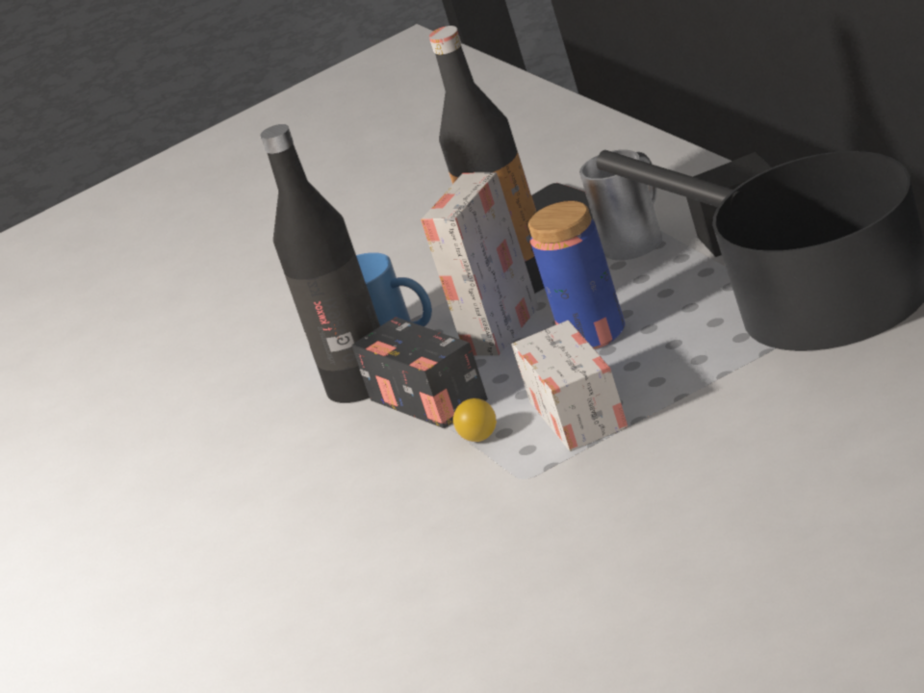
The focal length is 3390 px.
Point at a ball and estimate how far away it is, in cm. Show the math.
Pixel: (474, 420)
Edges: (453, 420), (496, 420)
Span in pixels = 496 - 453 = 43 px
Physical span ~ 4.2 cm
Distance = focal length * physical span / span in pixels = 3390 * 4.2 / 43 = 331.1 cm
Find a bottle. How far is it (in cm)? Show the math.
Pixel: (320, 270)
Edges: (272, 126), (367, 398)
Span in pixels = sqrt((367 - 272)**2 + (398 - 126)**2) = 288 px
Physical span ~ 30.7 cm
Distance = focal length * physical span / span in pixels = 3390 * 30.7 / 288 = 361.4 cm
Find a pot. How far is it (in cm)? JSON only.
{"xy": [803, 214], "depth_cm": 347.0}
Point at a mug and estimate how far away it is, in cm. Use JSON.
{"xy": [622, 210], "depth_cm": 358.8}
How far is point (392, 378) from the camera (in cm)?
343.9
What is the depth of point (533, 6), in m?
6.44
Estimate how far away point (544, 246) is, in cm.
341.2
